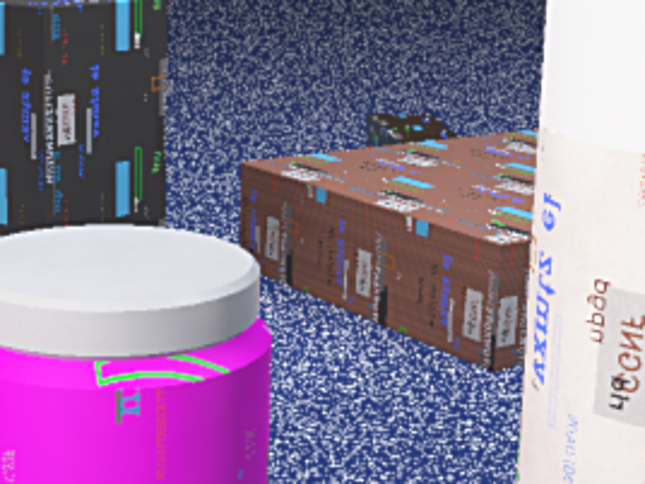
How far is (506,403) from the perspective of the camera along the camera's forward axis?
62.1cm

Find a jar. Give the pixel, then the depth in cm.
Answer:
(107, 475), 35.1 cm

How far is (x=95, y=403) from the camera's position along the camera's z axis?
347mm

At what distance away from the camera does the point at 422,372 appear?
655 mm

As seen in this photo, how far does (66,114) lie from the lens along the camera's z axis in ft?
2.232

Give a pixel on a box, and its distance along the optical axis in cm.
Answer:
(75,111), 68.5 cm

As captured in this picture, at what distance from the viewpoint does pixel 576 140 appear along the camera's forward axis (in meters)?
0.340

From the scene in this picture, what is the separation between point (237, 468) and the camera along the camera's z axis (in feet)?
1.217

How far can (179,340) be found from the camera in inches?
13.90
